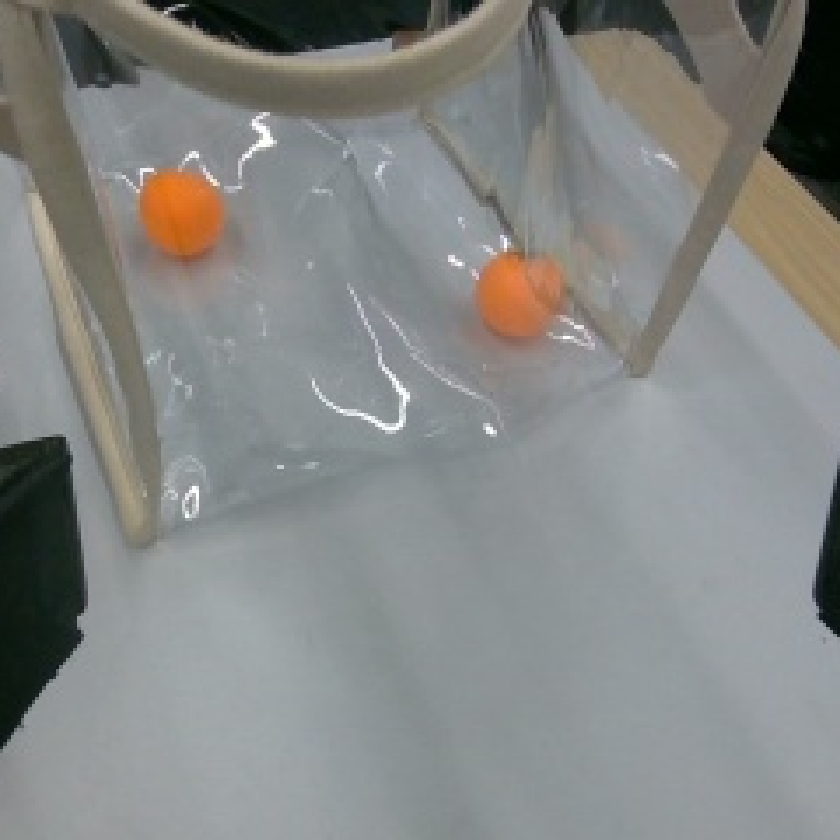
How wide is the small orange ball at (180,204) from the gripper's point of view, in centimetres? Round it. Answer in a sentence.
The width across the small orange ball at (180,204) works out to 4cm.
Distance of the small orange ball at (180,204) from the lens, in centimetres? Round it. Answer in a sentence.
The small orange ball at (180,204) has a depth from the camera of 34cm.
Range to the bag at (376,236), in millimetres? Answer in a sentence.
The bag at (376,236) appears at a camera distance of 387mm.
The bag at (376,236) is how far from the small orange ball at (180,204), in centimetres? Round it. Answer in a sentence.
The direct distance between the small orange ball at (180,204) and the bag at (376,236) works out to 10cm.
